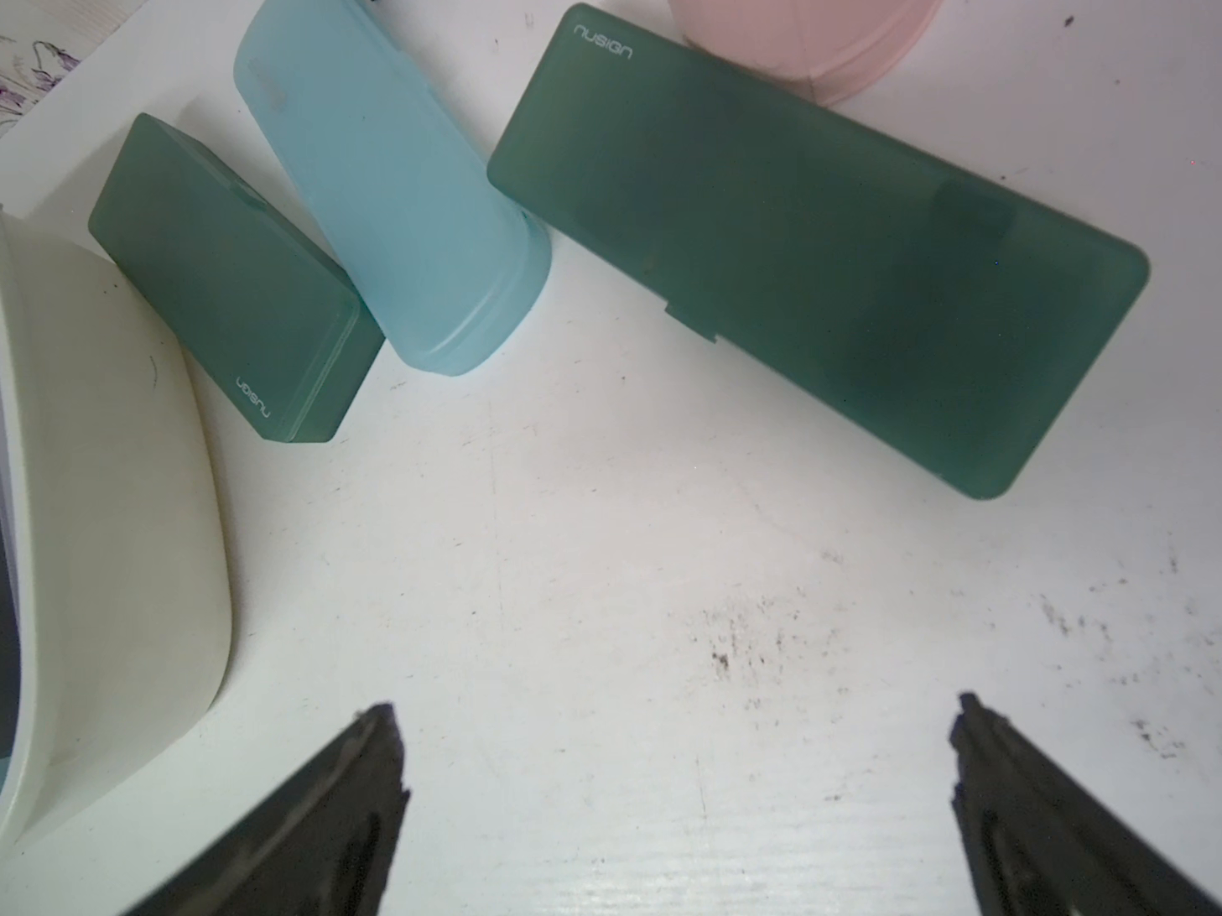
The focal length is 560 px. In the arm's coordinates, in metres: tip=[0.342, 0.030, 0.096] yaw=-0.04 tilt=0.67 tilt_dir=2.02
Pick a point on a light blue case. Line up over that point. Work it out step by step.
Light blue case: at (441, 249)
Going straight down, the gripper lands at: (767, 622)
Offset right in the image ≈ -0.122 m
Offset up in the image ≈ 0.125 m
Image right, in the arm's axes = (cos(yaw), sin(yaw)) = (cos(-0.04), sin(-0.04)) = (0.999, -0.040)
Image up, in the arm's axes = (-sin(yaw), cos(yaw)) = (0.040, 0.999)
Move = offset right × image right + offset up × image up = -0.122 × (0.999, -0.040) + 0.125 × (0.040, 0.999) = (-0.117, 0.130) m
Goal = tip + move = (0.342, 0.030) + (-0.117, 0.130) = (0.225, 0.160) m
Distance to move = √((-0.117)² + 0.130²) = 0.175 m
Lined up already (within 0.02 m)? 0.175 ≥ 0.02, so no
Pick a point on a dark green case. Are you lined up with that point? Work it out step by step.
Dark green case: at (252, 295)
Going straight down, the gripper lands at: (767, 622)
Offset right in the image ≈ -0.218 m
Offset up in the image ≈ 0.116 m
Image right, in the arm's axes = (cos(yaw), sin(yaw)) = (cos(-0.04), sin(-0.04)) = (0.999, -0.040)
Image up, in the arm's axes = (-sin(yaw), cos(yaw)) = (0.040, 0.999)
Move = offset right × image right + offset up × image up = -0.218 × (0.999, -0.040) + 0.116 × (0.040, 0.999) = (-0.213, 0.125) m
Goal = tip + move = (0.342, 0.030) + (-0.213, 0.125) = (0.129, 0.155) m
Distance to move = √((-0.213)² + 0.125²) = 0.247 m
Lined up (within 0.02 m)? 0.247 ≥ 0.02, so no
